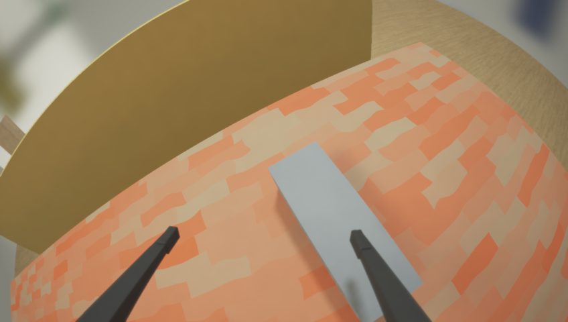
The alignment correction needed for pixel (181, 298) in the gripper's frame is 9.1 cm left and 11.2 cm down.
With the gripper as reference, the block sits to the right.
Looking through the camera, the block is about 15.2 cm away.
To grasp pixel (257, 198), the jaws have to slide left.
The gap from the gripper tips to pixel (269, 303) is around 9.9 cm.
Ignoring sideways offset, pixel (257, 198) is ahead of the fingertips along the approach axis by 10.9 cm.
